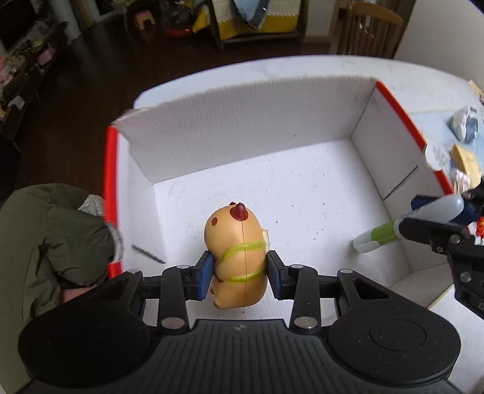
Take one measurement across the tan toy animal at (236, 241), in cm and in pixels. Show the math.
Actual size ≈ 7.2 cm
Edges: (232, 202), (243, 307)
Size in the image = √((243 - 232)² + (307 - 202)²) = 106 px
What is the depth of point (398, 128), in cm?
18.5
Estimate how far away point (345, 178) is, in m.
0.263
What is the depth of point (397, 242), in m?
0.225
